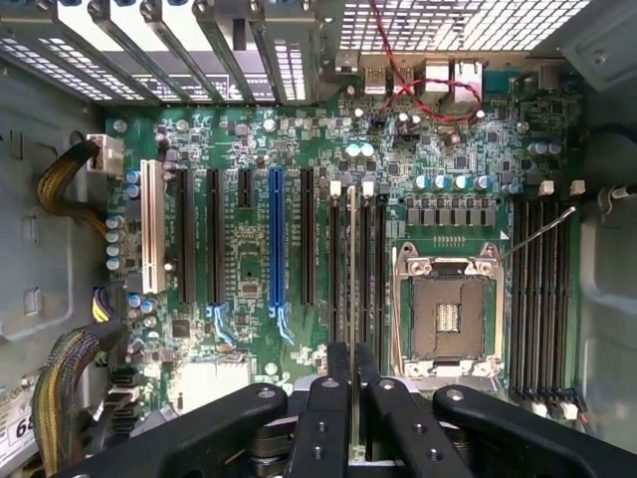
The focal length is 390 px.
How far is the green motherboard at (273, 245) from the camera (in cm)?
26.3
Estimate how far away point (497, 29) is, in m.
0.20
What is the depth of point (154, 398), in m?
0.27
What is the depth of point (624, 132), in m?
0.22
